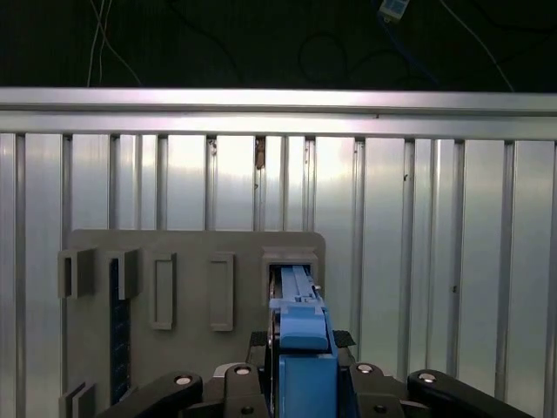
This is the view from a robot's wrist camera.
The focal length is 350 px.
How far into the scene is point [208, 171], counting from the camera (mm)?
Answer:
~284 millimetres
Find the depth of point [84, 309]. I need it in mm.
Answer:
~278 millimetres
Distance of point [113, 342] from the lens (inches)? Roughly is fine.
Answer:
~10 inches
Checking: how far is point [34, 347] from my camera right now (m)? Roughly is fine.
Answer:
~0.29 metres
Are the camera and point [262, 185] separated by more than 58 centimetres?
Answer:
no
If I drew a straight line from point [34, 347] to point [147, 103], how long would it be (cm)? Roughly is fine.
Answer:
~23 centimetres
